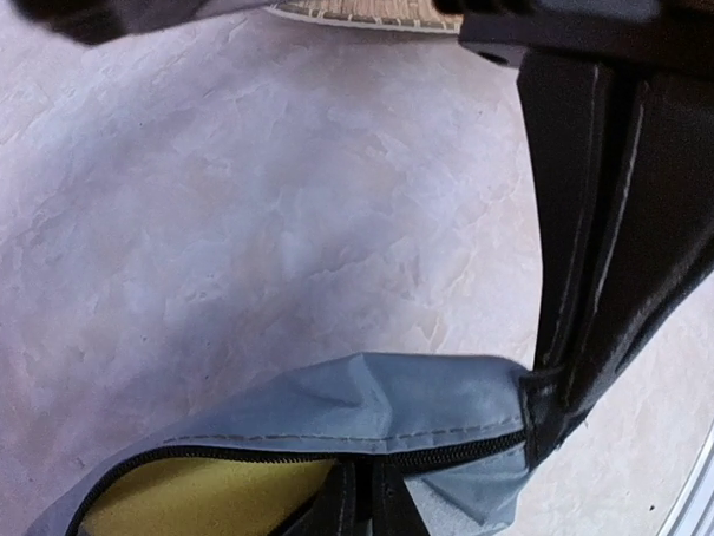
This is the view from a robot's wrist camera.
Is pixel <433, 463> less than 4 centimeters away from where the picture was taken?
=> no
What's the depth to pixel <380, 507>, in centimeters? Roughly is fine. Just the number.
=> 7
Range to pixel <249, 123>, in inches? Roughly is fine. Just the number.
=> 9
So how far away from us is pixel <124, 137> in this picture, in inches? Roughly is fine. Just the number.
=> 8
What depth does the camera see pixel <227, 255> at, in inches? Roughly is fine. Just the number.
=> 8
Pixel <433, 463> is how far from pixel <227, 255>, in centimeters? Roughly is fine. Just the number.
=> 15
